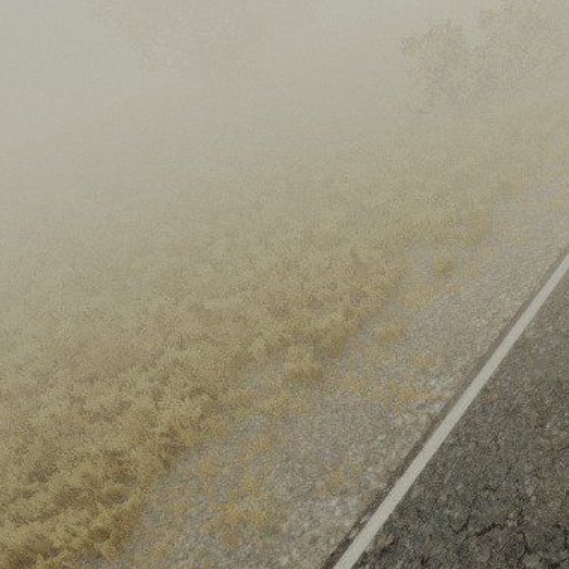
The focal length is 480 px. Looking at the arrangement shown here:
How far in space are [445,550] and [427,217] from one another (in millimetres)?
7682

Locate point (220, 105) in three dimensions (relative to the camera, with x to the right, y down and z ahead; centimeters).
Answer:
(-359, -1073, 3205)

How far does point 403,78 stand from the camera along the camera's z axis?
2236 centimetres

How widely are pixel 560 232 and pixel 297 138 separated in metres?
12.5

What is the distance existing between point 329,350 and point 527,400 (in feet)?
10.2

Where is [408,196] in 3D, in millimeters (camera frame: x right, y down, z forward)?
(3158, -2145, 11986)

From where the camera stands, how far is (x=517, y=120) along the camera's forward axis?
43.9 feet

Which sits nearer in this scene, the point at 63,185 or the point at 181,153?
the point at 181,153

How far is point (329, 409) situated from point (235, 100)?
28.3 m

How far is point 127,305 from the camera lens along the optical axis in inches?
445

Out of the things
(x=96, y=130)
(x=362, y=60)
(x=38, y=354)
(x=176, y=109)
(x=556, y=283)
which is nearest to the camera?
(x=556, y=283)

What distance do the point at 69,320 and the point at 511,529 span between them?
999 cm

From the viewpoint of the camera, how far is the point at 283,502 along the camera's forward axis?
5.54m

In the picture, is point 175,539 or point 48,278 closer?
point 175,539

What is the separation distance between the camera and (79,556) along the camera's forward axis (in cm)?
594

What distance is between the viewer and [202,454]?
673 centimetres

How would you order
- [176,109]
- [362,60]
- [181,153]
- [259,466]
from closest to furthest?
1. [259,466]
2. [181,153]
3. [362,60]
4. [176,109]

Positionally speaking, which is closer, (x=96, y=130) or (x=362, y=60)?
(x=362, y=60)

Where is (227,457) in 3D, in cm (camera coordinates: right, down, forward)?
(-75, 241, 650)

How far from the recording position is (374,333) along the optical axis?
25.6ft
